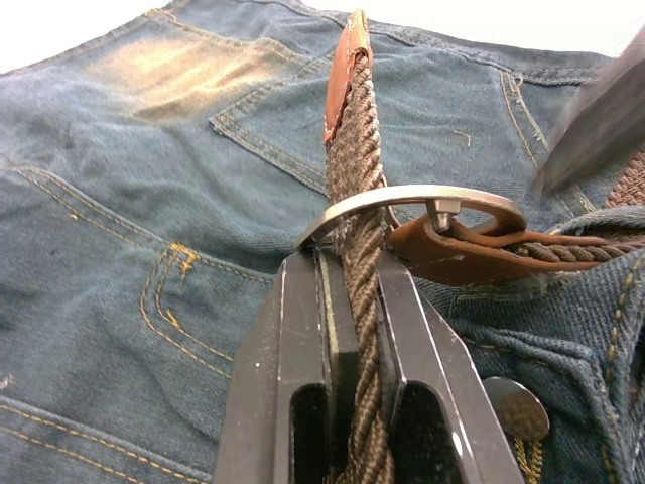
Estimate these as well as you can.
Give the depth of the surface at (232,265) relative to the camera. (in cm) 18.3 centimetres.
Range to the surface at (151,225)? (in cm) 21.1 centimetres.
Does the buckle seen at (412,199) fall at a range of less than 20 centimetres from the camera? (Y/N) Y.
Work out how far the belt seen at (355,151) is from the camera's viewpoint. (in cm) 8.5 centimetres.
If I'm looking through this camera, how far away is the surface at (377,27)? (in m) 0.300 metres.
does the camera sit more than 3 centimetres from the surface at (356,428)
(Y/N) Y.
